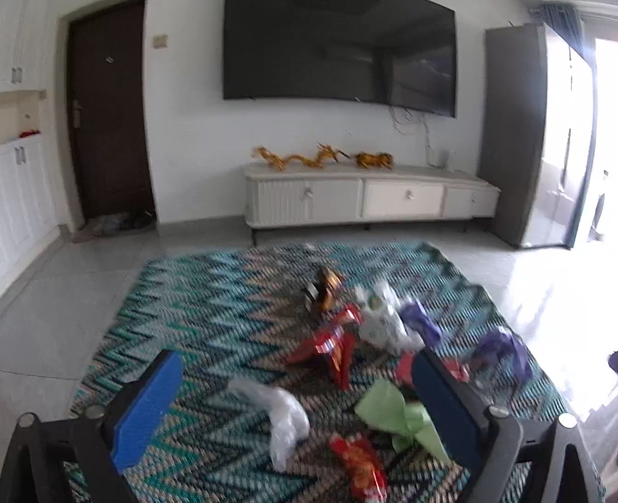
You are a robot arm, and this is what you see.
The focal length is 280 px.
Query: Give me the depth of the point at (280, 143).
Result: 1604 millimetres
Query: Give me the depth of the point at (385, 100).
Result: 1576 millimetres
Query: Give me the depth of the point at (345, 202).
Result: 1585 millimetres
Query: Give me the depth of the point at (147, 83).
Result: 1256 millimetres
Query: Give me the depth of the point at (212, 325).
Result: 348 millimetres
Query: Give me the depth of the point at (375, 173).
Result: 1572 millimetres
